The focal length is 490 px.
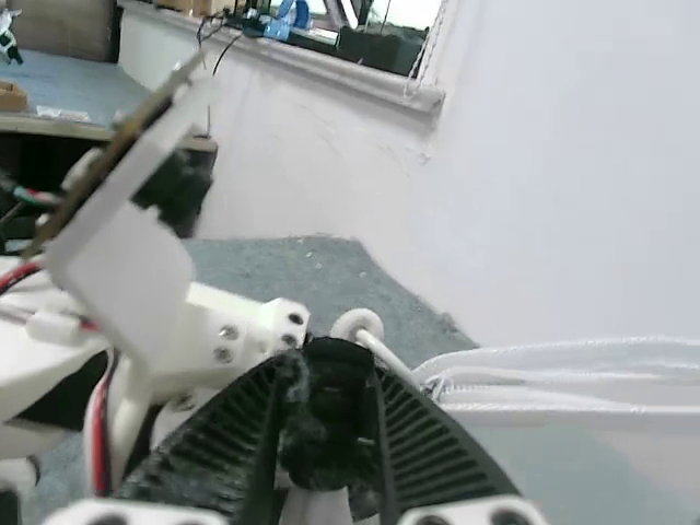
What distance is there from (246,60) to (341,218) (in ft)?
1.782

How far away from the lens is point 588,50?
0.524 m

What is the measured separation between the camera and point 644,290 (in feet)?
1.581

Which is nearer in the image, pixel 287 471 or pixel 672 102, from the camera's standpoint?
pixel 287 471

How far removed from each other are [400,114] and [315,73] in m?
0.272

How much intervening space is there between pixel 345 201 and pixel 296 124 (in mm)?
236

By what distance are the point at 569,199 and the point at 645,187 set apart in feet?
0.256

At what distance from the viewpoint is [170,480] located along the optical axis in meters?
0.081

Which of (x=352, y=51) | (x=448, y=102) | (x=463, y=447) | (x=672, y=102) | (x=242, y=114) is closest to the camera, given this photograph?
(x=463, y=447)

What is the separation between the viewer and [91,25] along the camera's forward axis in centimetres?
193.0

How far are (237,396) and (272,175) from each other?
1020 millimetres

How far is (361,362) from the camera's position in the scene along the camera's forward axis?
0.117 m

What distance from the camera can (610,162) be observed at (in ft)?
1.662

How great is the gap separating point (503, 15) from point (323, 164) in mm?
422

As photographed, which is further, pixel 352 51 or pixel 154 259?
pixel 352 51

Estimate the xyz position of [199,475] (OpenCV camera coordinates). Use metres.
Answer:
(-0.027, 0.036, 0.083)

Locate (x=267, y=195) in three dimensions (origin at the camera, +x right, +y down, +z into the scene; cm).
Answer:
(-20.8, -15.2, 110.5)

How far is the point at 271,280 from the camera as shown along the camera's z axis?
0.681m

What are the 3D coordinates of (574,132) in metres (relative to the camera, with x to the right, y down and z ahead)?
(0.233, -0.141, 0.537)

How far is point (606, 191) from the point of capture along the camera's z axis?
20.06 inches

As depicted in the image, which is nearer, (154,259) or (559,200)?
(154,259)

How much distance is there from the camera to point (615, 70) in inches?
19.81

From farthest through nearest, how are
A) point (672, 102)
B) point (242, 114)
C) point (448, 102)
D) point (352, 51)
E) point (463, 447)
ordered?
point (242, 114) → point (352, 51) → point (448, 102) → point (672, 102) → point (463, 447)
